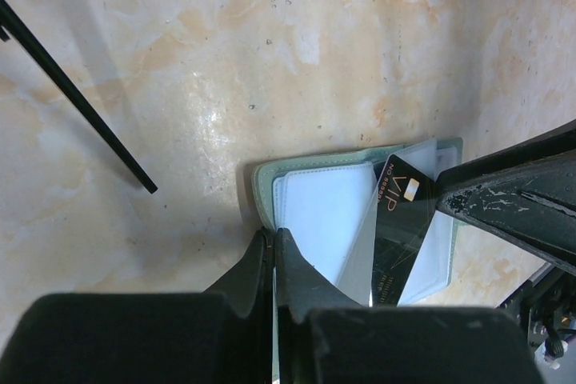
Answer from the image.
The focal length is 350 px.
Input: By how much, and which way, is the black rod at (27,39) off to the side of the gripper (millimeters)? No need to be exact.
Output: 69 mm left
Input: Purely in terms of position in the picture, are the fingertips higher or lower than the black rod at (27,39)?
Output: lower
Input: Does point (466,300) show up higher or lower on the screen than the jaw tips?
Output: lower
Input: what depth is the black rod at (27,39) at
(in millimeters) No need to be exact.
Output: 96 mm
